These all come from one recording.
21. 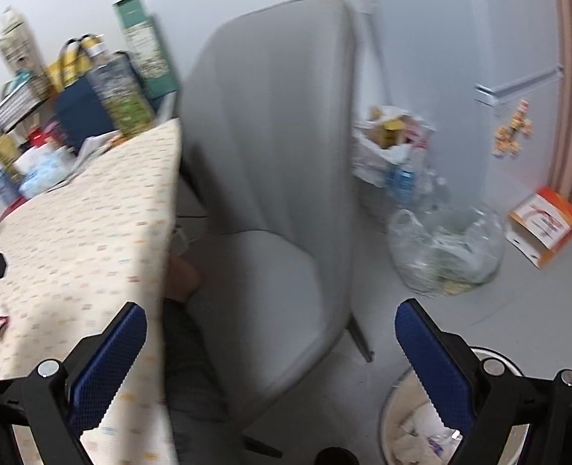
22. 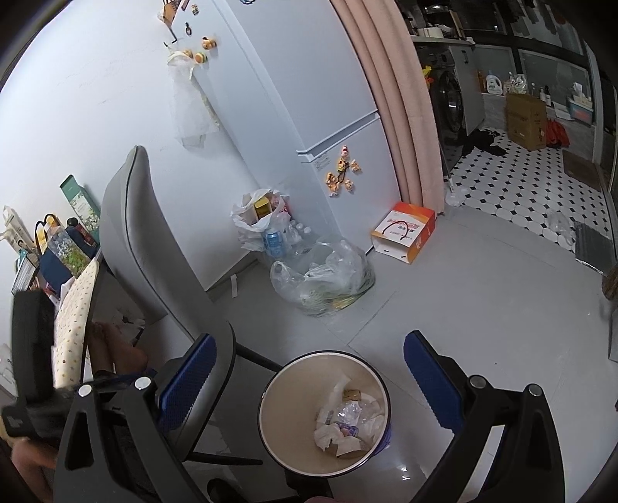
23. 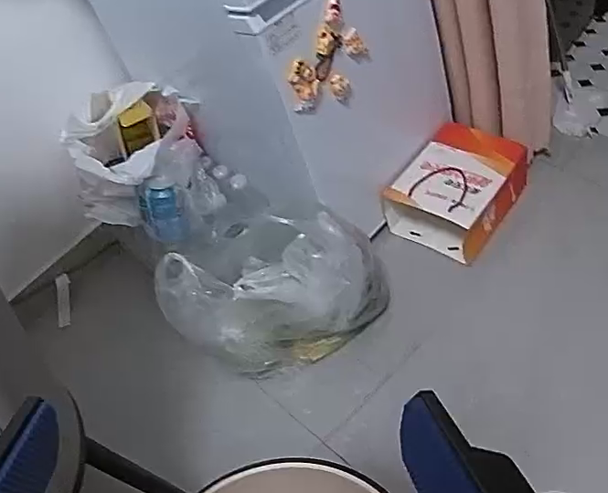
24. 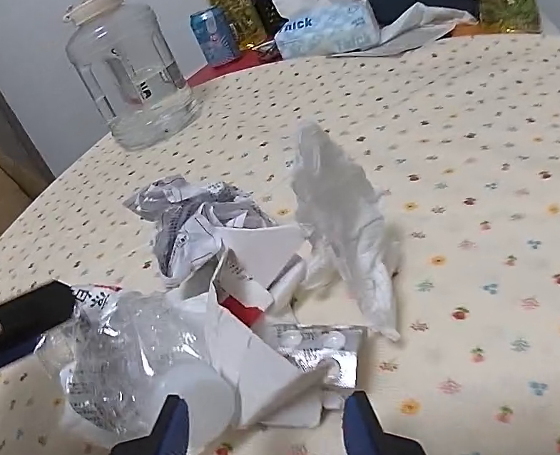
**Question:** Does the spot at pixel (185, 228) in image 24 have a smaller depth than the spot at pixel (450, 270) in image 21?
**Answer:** yes

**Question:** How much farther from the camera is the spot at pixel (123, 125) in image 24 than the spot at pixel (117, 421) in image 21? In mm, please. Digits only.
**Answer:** 351

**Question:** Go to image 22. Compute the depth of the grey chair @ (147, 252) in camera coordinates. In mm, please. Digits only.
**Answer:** 330

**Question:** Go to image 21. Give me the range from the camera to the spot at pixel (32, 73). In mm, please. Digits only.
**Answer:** 671

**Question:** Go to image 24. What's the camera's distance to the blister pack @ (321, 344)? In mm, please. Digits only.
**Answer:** 171

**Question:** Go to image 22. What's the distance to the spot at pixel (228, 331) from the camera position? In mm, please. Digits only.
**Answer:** 566

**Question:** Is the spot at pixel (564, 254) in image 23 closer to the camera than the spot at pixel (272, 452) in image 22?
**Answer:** no

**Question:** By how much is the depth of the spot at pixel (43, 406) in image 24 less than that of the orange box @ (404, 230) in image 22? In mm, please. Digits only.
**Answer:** 735

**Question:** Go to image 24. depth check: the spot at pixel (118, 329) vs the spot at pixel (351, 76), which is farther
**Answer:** spot at pixel (351, 76)

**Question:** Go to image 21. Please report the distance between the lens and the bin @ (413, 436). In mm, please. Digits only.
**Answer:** 502

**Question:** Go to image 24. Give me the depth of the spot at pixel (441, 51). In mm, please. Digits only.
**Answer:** 463

